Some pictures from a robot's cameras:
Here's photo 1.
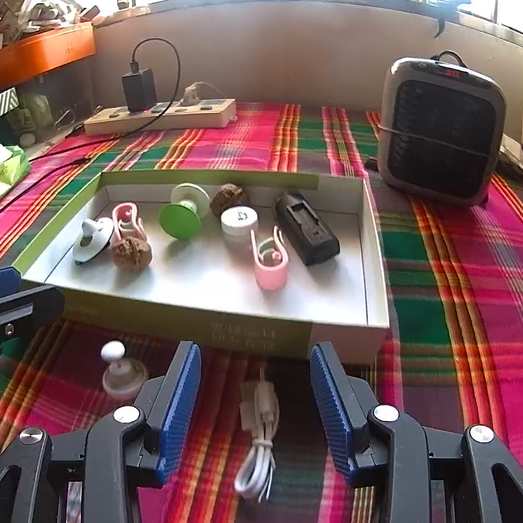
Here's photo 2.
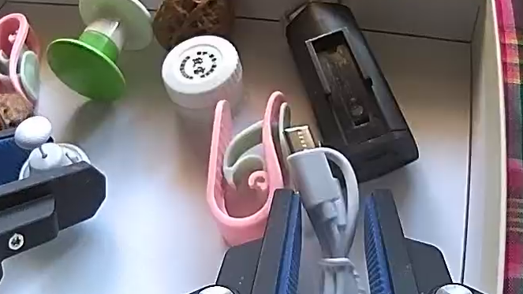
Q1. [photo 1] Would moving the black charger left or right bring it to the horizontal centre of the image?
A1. Right.

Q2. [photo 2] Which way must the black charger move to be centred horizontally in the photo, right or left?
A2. Left.

